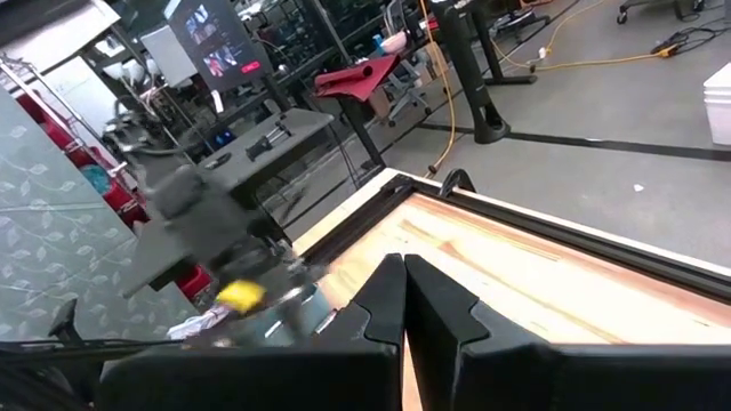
viewer distance to the spot at x=355, y=333 (feet):
0.2
spatial distance the spot at x=62, y=356 to the spot at x=367, y=22 (feet):
11.8
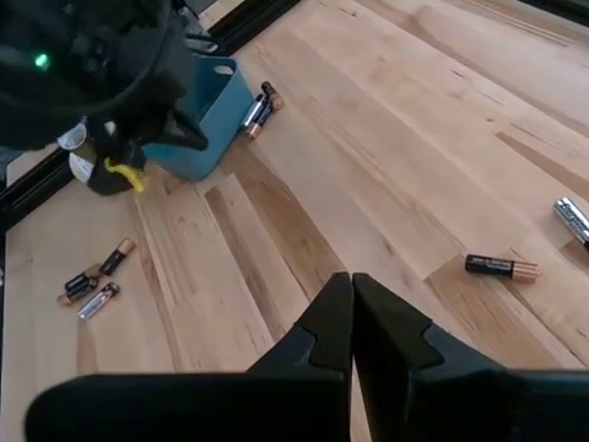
viewer distance to the spot at x=432, y=199 (feet):
1.1
spatial distance the spot at x=71, y=183 to the spot at x=432, y=199 (feet):
1.8
